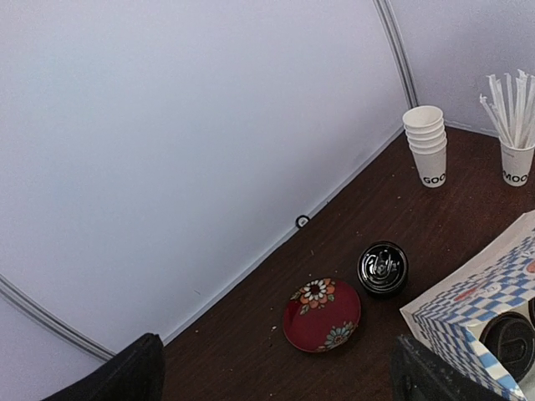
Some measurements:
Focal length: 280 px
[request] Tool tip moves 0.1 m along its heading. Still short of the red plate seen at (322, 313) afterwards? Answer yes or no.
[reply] yes
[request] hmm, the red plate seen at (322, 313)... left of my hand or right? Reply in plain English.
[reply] Compared with the jaws, the red plate seen at (322, 313) is off to the right.
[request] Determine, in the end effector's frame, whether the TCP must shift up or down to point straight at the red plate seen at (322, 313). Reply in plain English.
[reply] In the end effector's frame, pointing straight at the red plate seen at (322, 313) requires the gripper to move down.
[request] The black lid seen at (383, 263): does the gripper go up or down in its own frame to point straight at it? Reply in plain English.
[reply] For pointing at the black lid seen at (383, 263), the required vertical shift in the end effector's frame is down.
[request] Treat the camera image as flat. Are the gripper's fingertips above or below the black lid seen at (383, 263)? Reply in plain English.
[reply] In the camera image, the gripper's fingertips are below the black lid seen at (383, 263).
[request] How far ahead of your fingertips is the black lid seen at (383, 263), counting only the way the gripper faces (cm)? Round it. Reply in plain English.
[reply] The axial distance from the jaws to the black lid seen at (383, 263) is 31 cm.
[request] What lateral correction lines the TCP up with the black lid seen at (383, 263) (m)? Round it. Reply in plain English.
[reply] Taken left-right from the claw, the black lid seen at (383, 263) is located 0.18 m to the right.
